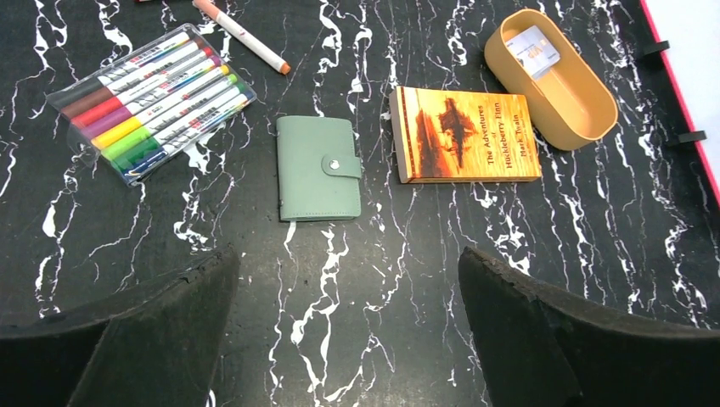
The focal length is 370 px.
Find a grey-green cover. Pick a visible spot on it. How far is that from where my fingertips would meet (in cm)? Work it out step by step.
Where the fingertips would meet: pixel (347, 250), depth: about 14.9 cm
Grey-green cover: pixel (318, 163), depth: about 36.2 cm
Forward = object depth - fingertip depth = 36.2 - 14.9 = 21.3 cm
Right of the fingertips: about -3.2 cm
Down from the fingertips: about -6.1 cm
Distance = sqrt(forward^2 + right^2 + down^2) = sqrt(21.3^2 + (-3.2)^2 + (-6.1)^2) = 22.4 cm
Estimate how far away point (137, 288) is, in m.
0.094
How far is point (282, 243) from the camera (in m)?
0.347
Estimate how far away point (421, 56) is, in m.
0.456
